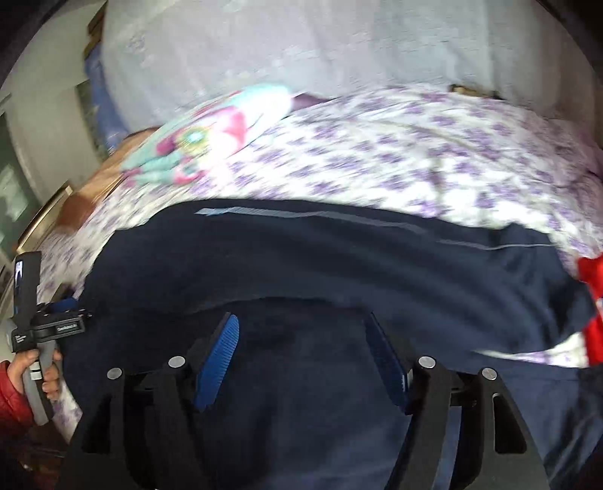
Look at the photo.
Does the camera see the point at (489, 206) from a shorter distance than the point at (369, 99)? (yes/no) Yes
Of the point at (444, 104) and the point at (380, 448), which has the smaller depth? The point at (380, 448)
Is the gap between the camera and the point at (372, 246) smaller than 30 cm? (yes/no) Yes
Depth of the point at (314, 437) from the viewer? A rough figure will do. 13 cm
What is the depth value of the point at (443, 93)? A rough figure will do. 37 cm
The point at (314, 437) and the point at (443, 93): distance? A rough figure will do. 65 cm
